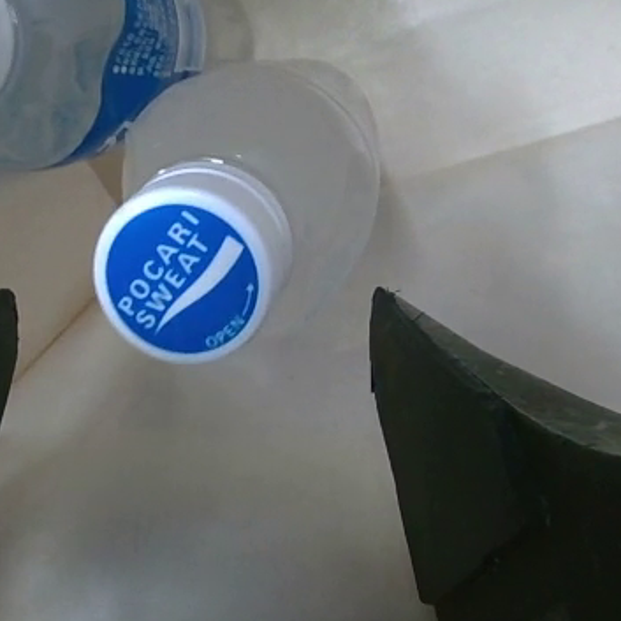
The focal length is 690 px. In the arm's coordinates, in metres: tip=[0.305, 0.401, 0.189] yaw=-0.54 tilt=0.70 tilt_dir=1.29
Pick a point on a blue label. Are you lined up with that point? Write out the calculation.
Blue label: pixel (183, 275)
Going straight down, the gripper lands at: (189, 305)
Error right in the image ≈ 0.009 m
Error up in the image ≈ 0.017 m
Image right, in the arm's axes = (cos(yaw), sin(yaw)) = (cos(-0.54), sin(-0.54)) = (0.858, -0.514)
Image up, in the arm's axes = (-sin(yaw), cos(yaw)) = (0.514, 0.858)
Move = error right × image right + error up × image up = 0.009 × (0.858, -0.514) + 0.017 × (0.514, 0.858) = (0.016, 0.010) m
Goal = tip + move = (0.305, 0.401) + (0.016, 0.010) = (0.321, 0.411) m
Length of the move = √(0.016² + 0.010²) = 0.019 m
Lined up (within 0.02 m)? 0.019 < 0.02, so yes
